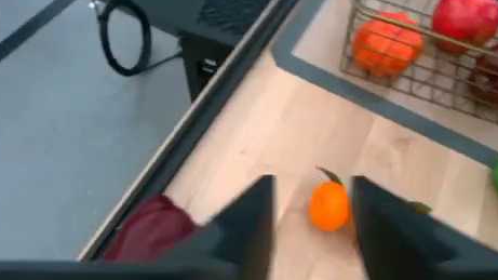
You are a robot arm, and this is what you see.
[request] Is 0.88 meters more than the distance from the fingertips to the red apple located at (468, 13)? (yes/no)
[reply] Yes
